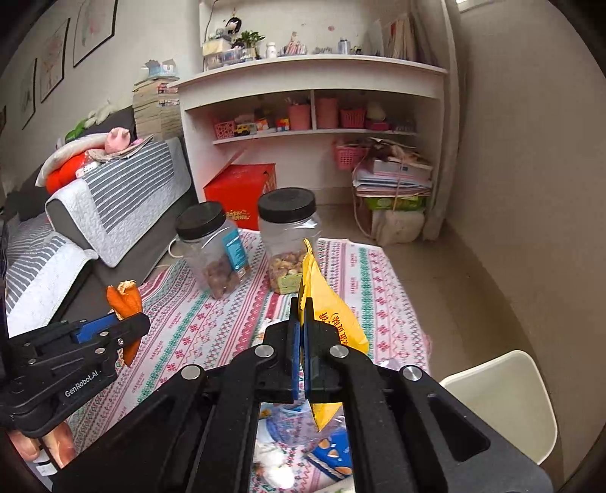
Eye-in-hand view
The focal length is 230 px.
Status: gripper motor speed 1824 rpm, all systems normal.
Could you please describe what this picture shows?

Black grippers reach over a patterned cloth in a living space, with a sofa to the left and white shelves in the background.

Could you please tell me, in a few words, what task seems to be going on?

Tidying up items on a table

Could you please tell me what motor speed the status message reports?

The reported gripper motor speed is 1824 rpm.

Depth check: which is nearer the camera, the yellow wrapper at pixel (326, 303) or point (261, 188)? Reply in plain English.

The yellow wrapper at pixel (326, 303).

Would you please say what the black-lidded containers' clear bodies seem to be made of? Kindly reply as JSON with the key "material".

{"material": "clear plastic or glass"}

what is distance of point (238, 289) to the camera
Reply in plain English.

0.437 m.

